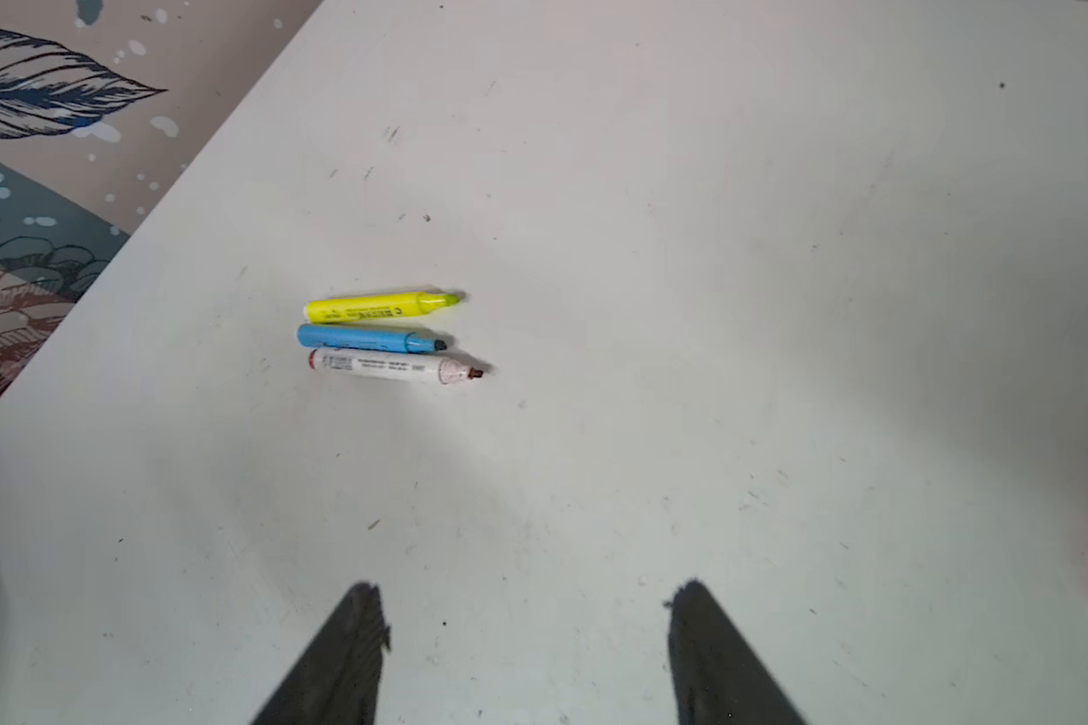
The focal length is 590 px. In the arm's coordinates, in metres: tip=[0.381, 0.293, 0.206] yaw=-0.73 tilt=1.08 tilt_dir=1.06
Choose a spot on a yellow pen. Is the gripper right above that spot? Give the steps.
Yellow pen: at (404, 304)
Where the gripper would land: (697, 646)
Error right in the picture ≈ -0.153 m
Error up in the picture ≈ 0.181 m
Picture right, in the arm's axes = (cos(yaw), sin(yaw)) = (cos(-0.73), sin(-0.73)) = (0.745, -0.667)
Picture up, in the arm's axes = (-sin(yaw), cos(yaw)) = (0.667, 0.745)
Move = error right · picture right + error up · picture up = -0.153 · (0.745, -0.667) + 0.181 · (0.667, 0.745) = (0.007, 0.237) m
Goal = tip + move = (0.381, 0.293) + (0.007, 0.237) = (0.388, 0.530) m
Distance to move = √(0.007² + 0.237²) = 0.237 m
Lined up (within 0.02 m)? 0.237 ≥ 0.02, so no
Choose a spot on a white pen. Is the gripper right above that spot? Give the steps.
White pen: at (364, 362)
Where the gripper would land: (697, 646)
Error right in the picture ≈ -0.177 m
Error up in the picture ≈ 0.147 m
Picture right, in the arm's axes = (cos(yaw), sin(yaw)) = (cos(-0.73), sin(-0.73)) = (0.745, -0.667)
Picture up, in the arm's axes = (-sin(yaw), cos(yaw)) = (0.667, 0.745)
Move = error right · picture right + error up · picture up = -0.177 · (0.745, -0.667) + 0.147 · (0.667, 0.745) = (-0.034, 0.228) m
Goal = tip + move = (0.381, 0.293) + (-0.034, 0.228) = (0.347, 0.521) m
Distance to move = √((-0.034)² + 0.228²) = 0.231 m
Lined up (within 0.02 m)? 0.231 ≥ 0.02, so no
